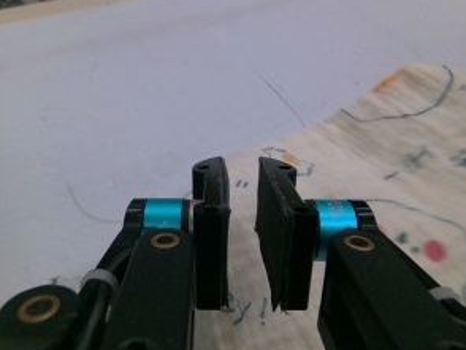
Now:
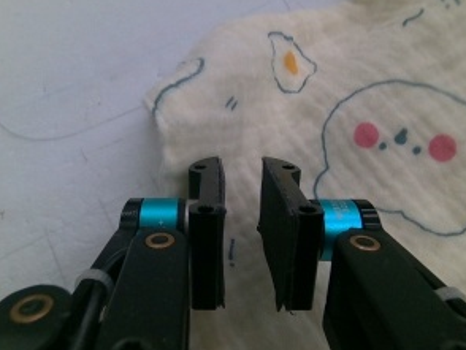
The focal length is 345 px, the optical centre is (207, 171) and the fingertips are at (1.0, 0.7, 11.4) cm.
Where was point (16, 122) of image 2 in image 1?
[91, 206]
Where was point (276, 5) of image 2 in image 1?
[294, 123]
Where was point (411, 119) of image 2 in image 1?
[408, 226]
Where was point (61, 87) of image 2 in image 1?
[126, 180]
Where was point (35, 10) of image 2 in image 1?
[110, 117]
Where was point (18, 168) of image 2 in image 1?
[91, 243]
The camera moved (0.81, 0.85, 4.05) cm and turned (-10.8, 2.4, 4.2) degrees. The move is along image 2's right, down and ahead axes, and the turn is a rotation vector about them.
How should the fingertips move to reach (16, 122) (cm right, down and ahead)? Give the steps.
In image 1: (91, 206)
Lens distortion: small
Corrected for the turn = (91, 206) rotated by (10.8, -2.4, -4.2) degrees = (76, 150)
Disparity in x = 76 - 16 = 60 px
Pixels from centre = 76 - 207 = -131 px
Depth = (focal length · move right - pixels from centre · move ahead) / disparity = (345 · 0.81 - (-131) · 4.05) / 60 = (279.45 - (-530.55)) / 60 = 810 / 60 = 13.5 cm
Right of the camera = (x - centre x) · depth / focal length = (16 - 207) · 13.5 / 345 = -7.5 cm
Down from the camera = (y - centre y) · depth / focal length = (122 - 171) · 13.5 / 345 = -1.9 cm
Offset = (right, down, depth) - fingertips = (-7.5, -1.9, 13.5) - (1.0, 0.7, 11.4) = (-8.5, -2.6, 2.1) cm
Between the fingers? no
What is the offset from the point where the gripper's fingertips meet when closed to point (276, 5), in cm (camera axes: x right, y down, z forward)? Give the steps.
In image 1: (294, 123)
Lens distortion: small
Corrected for the turn = (294, 123) rotated by (10.8, -2.4, -4.2) degrees = (276, 49)
Disparity in y = 49 - 5 = 44 px
Pixels from centre = 49 - 171 = -122 px
Depth = (focal length · move down - pixels from centre · move ahead) / disparity = (345 · 0.85 - (-122) · 4.05) / 44 = (293.25 - (-494.1)) / 44 = 787.35 / 44 = 17.9 cm
Right of the camera = (x - centre x) · depth / focal length = (276 - 207) · 17.9 / 345 = 3.6 cm
Down from the camera = (y - centre y) · depth / focal length = (5 - 171) · 17.9 / 345 = -8.6 cm
Offset = (right, down, depth) - fingertips = (3.6, -8.6, 17.9) - (1.0, 0.7, 11.4) = (2.6, -9.3, 6.5) cm
Between the fingers? no
